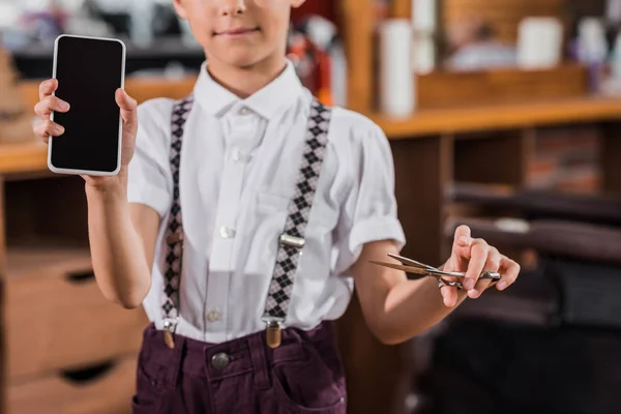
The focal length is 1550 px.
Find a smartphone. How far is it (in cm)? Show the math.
Position in the image: (88, 106)
Opposite edges: (86, 174), (90, 37)
Size in pixels = √((90 - 86)² + (174 - 37)²) = 137 px
True size ≈ 14.0 cm
Depth = focal length · true size / size in pixels = 1550 · 14.0 / 137 = 158.4 cm
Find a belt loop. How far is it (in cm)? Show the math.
Position in the image: (260, 360)
Opposite edges: (257, 333), (263, 388)
Size in pixels = √((263 - 257)² + (388 - 333)²) = 55 px
True size ≈ 6.4 cm
Depth = focal length · true size / size in pixels = 1550 · 6.4 / 55 = 180.4 cm
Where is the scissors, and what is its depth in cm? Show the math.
Position in the image: (431, 271)
Opposite edges: (371, 261), (497, 281)
Size in pixels = √((497 - 371)² + (281 - 261)²) = 128 px
True size ≈ 13.9 cm
Depth = focal length · true size / size in pixels = 1550 · 13.9 / 128 = 168.3 cm
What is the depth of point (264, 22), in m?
1.738
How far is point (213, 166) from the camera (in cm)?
176.1
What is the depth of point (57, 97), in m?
1.583
